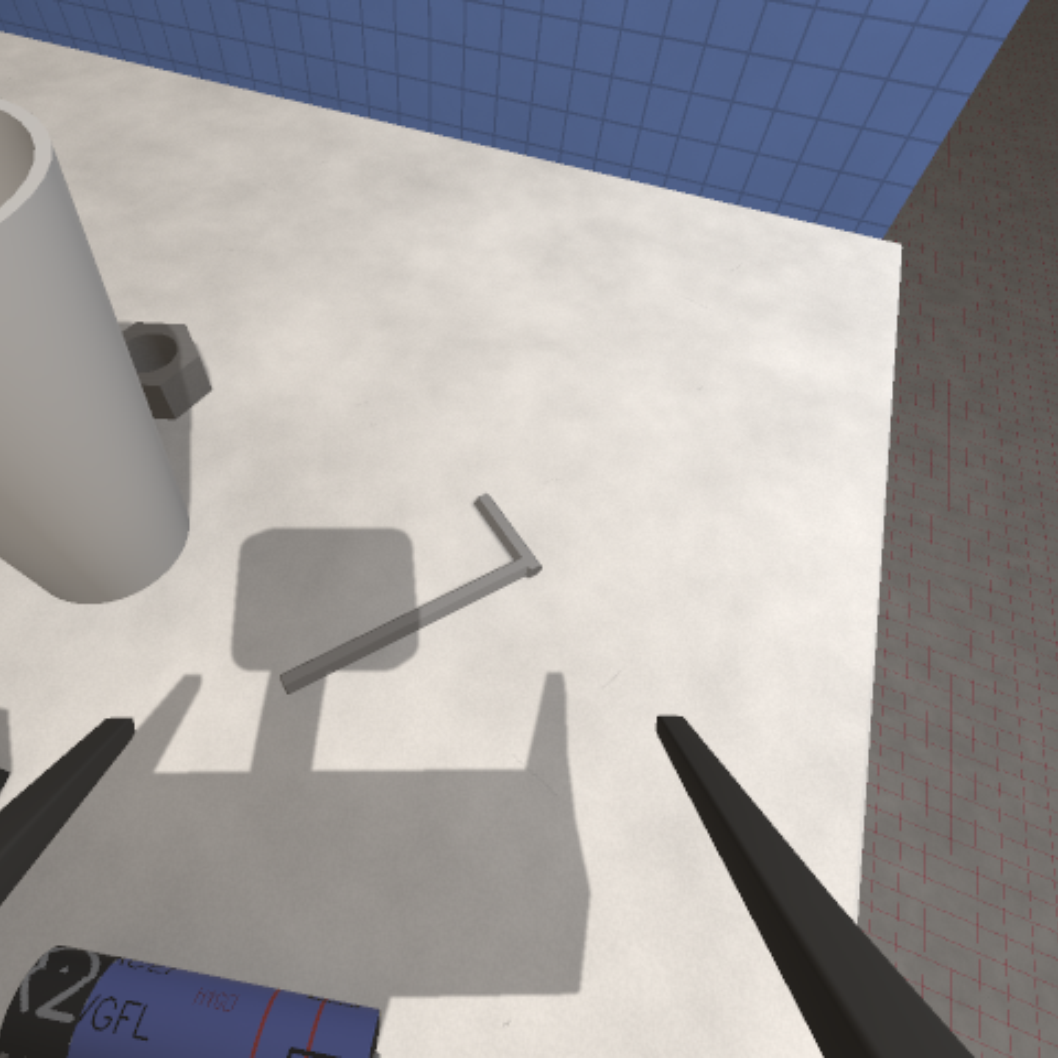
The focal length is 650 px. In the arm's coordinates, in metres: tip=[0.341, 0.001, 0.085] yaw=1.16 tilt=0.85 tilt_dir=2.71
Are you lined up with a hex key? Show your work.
Hex key: pixel (430, 609)
Going straight down, the gripper lands at: (407, 795)
Gap right in the image ~ 0.005 m
Gap up in the image ~ 0.050 m
Image right, in the arm's axes = (cos(yaw), sin(yaw)) = (cos(1.16), sin(1.16)) = (0.399, 0.917)
Image up, in the arm's axes = (-sin(yaw), cos(yaw)) = (-0.917, 0.399)
Move = gap right * image right + gap up * image up = 0.005 * (0.399, 0.917) + 0.050 * (-0.917, 0.399) = (-0.044, 0.025) m
New position = tip + move = (0.341, 0.001) + (-0.044, 0.025) = (0.297, 0.026) m
Distance to move = sqrt((-0.044)**2 + 0.025**2) = 0.051 m
Lined up (within 0.02 m)? 0.051 >= 0.02, so no
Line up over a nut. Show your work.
Nut: pixel (175, 380)
Going straight down, the gripper lands at: (407, 795)
Gap right in the image ~ -0.085 m
Gap up in the image ~ 0.134 m
Image right, in the arm's axes = (cos(yaw), sin(yaw)) = (cos(1.16), sin(1.16)) = (0.399, 0.917)
Image up, in the arm's axes = (-sin(yaw), cos(yaw)) = (-0.917, 0.399)
Move = gap right * image right + gap up * image up = -0.085 * (0.399, 0.917) + 0.134 * (-0.917, 0.399) = (-0.157, -0.024) m
New position = tip + move = (0.341, 0.001) + (-0.157, -0.024) = (0.184, -0.023) m
Distance to move = sqrt((-0.157)**2 + (-0.024)**2) = 0.159 m
Already lined up (within 0.02 m)? 0.159 >= 0.02, so no
